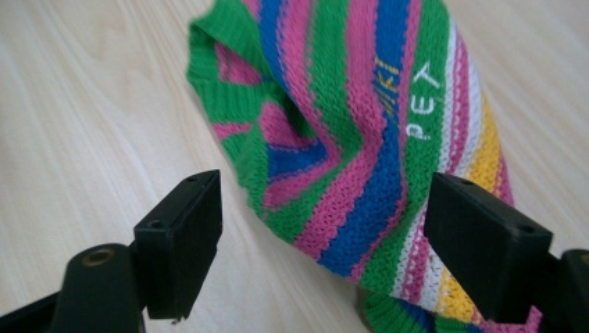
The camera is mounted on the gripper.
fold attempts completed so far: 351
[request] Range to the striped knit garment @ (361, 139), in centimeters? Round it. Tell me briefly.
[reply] Roughly 13 centimeters from the viewpoint.
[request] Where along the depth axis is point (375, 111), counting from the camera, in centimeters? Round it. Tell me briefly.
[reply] Depth: 12 centimeters.
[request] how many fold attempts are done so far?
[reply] 351 fold attempts
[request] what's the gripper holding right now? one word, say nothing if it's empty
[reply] Nothing
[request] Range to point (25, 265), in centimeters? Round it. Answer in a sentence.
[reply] It's 16 centimeters away.
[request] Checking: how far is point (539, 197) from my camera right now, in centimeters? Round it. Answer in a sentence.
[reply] It's roughly 16 centimeters from the lens.
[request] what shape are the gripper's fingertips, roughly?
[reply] They are blocky and roughly rectangular.
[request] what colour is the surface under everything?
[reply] It's a pale beige, light wood colour.
